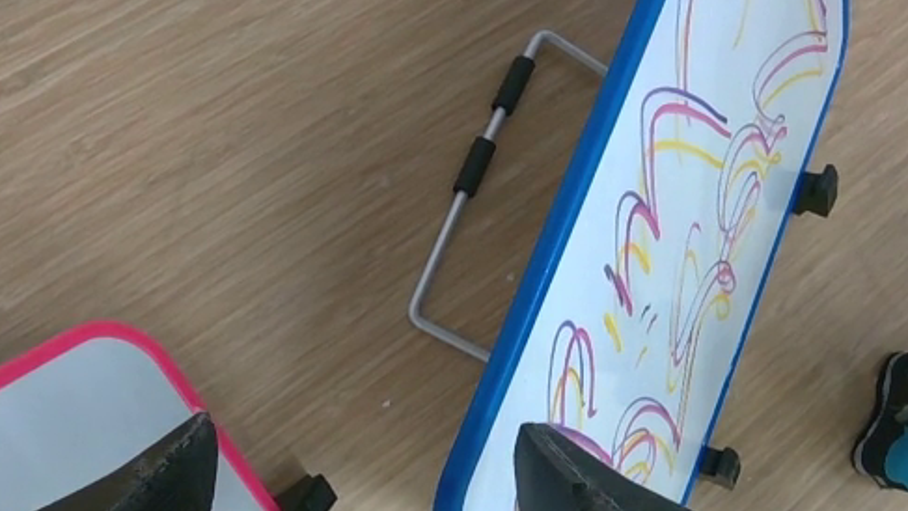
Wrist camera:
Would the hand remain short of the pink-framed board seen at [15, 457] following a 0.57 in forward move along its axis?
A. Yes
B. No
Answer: A
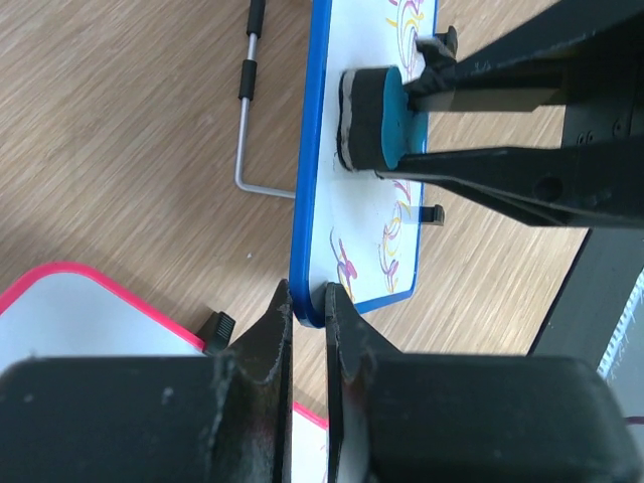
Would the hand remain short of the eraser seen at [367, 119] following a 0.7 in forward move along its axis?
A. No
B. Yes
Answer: B
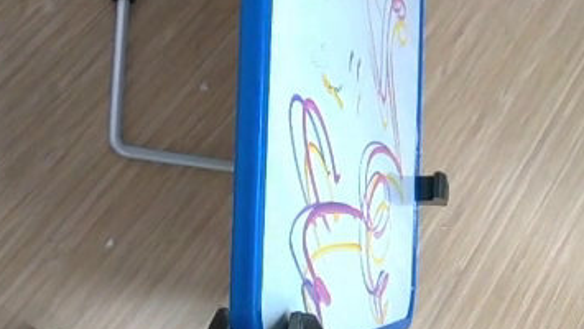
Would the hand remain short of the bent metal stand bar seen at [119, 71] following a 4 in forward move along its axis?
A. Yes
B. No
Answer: A
